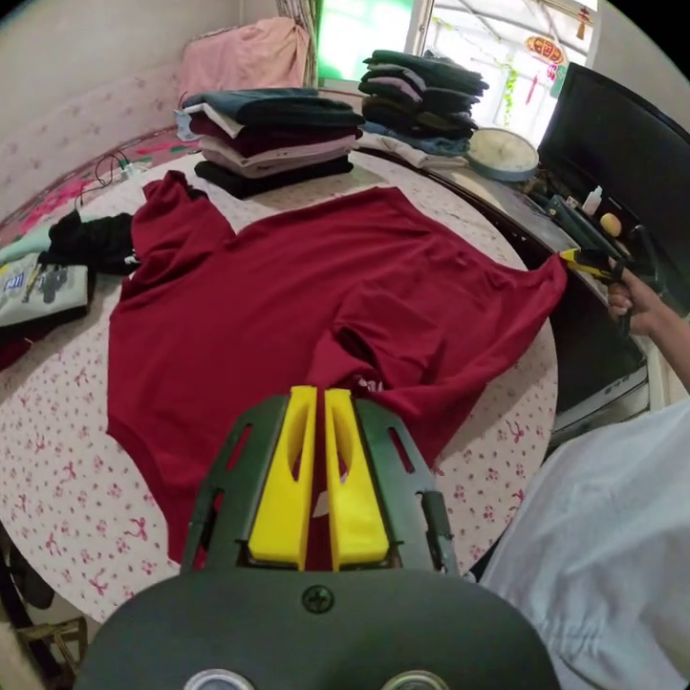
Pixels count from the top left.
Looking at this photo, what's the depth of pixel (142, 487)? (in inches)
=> 8.7 inches
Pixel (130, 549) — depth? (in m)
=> 0.174 metres
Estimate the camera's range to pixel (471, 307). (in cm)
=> 45.5 centimetres
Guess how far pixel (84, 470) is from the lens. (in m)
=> 0.210 metres
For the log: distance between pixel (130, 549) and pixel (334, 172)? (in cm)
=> 92.8 centimetres
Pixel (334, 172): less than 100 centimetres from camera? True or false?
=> True
